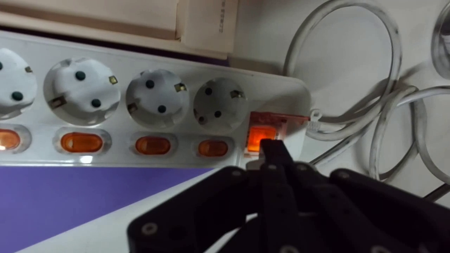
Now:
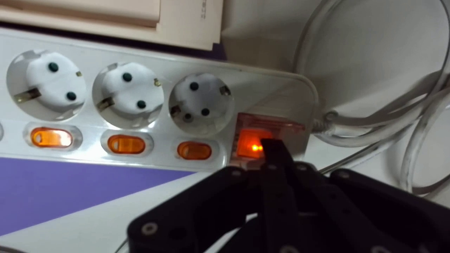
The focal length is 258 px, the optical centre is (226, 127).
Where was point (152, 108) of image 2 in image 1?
[174, 111]
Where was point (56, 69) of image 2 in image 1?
[83, 78]
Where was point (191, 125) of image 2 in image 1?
[209, 126]
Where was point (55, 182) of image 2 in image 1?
[63, 193]
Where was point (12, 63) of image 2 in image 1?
[50, 70]
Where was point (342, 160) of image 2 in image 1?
[324, 153]
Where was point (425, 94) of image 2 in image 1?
[379, 96]
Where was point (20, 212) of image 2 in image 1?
[23, 230]
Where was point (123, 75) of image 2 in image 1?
[147, 82]
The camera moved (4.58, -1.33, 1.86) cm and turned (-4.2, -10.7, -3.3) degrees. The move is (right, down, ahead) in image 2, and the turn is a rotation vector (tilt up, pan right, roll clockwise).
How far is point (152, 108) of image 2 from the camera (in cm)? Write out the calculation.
In image 1: (174, 111)
Lens distortion: small
With the camera's turn undone = (174, 111) rotated by (4.2, 10.7, 3.3) degrees = (224, 91)
Parallax in x = 224 − 152 = 72 px
Pixels from centre = 224 − 226 = -2 px
Depth = (focal length × move right − pixels from centre × move ahead) ÷ parallax = (258 × 4.58 − (-2) × 1.86) ÷ 72 = (1181.64 − (-3.72)) ÷ 72 = 1185.36 ÷ 72 = 16.5 cm
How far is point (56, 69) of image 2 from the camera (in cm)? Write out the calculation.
In image 1: (83, 78)
Lens distortion: small
With the camera's turn undone = (83, 78) rotated by (4.2, 10.7, 3.3) degrees = (142, 56)
Parallax in x = 142 − 56 = 86 px
Pixels from centre = 142 − 226 = -84 px
Depth = (focal length × move right − pixels from centre × move ahead) ÷ parallax = (258 × 4.58 − (-84) × 1.86) ÷ 86 = (1181.64 − (-156.24)) ÷ 86 = 1337.88 ÷ 86 = 15.6 cm
